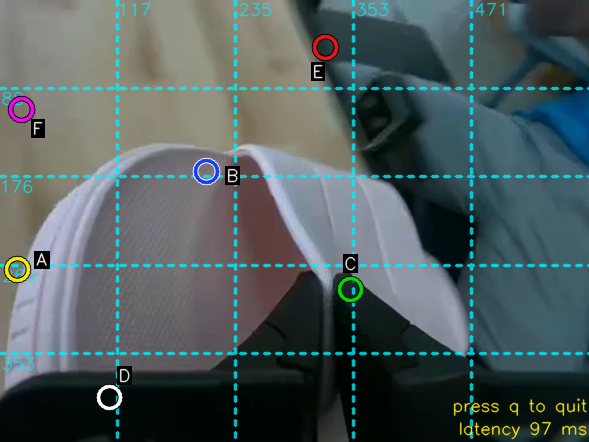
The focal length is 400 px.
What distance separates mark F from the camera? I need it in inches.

approx. 9.0 in

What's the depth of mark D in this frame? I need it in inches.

approx. 1.4 in

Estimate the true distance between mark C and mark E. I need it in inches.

approx. 13.1 in

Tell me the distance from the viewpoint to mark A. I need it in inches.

approx. 7.5 in

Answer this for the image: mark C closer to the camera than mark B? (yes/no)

yes

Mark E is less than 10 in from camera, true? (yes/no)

no

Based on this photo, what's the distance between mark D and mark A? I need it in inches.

approx. 7.7 in

